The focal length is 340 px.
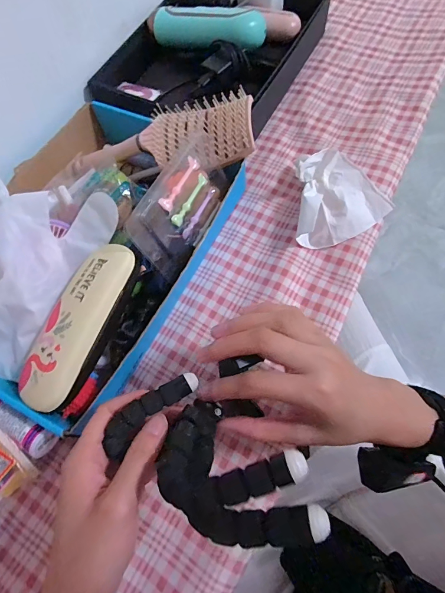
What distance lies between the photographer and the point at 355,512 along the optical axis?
1.397ft

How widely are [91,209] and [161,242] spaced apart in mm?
78

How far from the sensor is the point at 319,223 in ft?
1.20

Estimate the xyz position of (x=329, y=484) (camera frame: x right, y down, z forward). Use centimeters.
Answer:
(14.5, 25.5, 45.7)

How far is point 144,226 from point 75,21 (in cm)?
29.5

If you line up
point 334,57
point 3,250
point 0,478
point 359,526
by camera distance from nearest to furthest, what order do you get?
1. point 0,478
2. point 3,250
3. point 359,526
4. point 334,57

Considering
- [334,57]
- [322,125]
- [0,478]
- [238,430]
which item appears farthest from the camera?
[334,57]

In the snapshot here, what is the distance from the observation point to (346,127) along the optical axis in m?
0.45

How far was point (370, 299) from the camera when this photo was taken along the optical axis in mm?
1108

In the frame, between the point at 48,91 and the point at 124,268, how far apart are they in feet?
0.85

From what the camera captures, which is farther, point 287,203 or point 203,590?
point 287,203

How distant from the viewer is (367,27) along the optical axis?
1.747 feet

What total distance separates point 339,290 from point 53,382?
281 millimetres

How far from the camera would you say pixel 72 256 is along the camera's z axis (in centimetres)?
33.8

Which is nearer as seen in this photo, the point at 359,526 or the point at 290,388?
the point at 290,388

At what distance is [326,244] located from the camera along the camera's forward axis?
36.9cm

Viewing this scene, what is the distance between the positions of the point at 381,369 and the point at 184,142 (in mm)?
457

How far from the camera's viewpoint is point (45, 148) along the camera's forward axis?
412 millimetres

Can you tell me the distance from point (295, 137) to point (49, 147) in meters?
0.31

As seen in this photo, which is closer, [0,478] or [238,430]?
[238,430]

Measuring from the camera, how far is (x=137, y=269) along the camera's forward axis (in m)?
0.32

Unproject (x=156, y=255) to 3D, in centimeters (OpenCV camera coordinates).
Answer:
(-6.3, -3.9, 31.9)

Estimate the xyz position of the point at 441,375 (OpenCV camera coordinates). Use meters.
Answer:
(0.667, 0.241, 1.027)
